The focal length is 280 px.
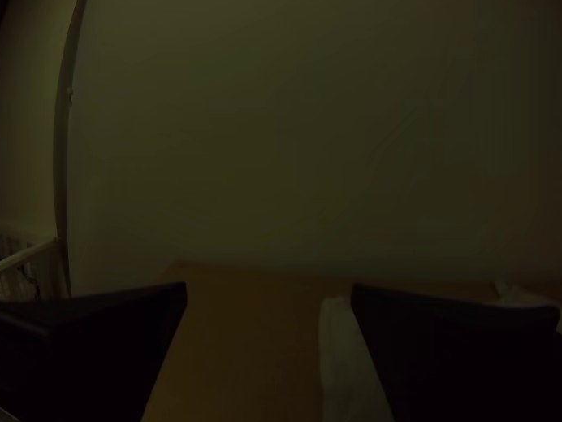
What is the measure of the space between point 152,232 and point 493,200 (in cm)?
82.4

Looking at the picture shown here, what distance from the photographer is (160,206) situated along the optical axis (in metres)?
0.59

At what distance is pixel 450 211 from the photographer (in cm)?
55.6

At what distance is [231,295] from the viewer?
456 millimetres

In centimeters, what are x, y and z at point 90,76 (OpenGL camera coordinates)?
(-47.7, 34.7, -53.1)

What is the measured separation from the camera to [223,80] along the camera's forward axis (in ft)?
1.72

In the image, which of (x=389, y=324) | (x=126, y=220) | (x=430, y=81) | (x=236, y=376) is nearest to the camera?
(x=389, y=324)

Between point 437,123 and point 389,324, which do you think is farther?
point 437,123

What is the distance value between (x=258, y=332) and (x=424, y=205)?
1.425 ft

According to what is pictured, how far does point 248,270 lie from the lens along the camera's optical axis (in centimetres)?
56.4

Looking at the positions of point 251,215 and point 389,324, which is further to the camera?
point 251,215

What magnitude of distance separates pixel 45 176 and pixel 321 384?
84.9 cm

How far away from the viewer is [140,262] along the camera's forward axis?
618 mm

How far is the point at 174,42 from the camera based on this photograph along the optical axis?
1.672ft

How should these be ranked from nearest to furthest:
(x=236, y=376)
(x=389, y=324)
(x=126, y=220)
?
1. (x=389, y=324)
2. (x=236, y=376)
3. (x=126, y=220)

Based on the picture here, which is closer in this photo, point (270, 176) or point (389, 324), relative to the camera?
point (389, 324)

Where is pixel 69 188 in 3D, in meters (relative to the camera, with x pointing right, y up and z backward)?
(-0.560, 0.065, -0.590)

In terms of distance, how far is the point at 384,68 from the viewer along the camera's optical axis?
0.50m

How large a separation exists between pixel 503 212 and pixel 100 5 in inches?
46.97

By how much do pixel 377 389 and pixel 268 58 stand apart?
584 millimetres

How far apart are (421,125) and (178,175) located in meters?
0.53

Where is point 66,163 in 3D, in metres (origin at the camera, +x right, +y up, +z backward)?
(-0.570, 0.133, -0.581)

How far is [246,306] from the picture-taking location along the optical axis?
0.42 m
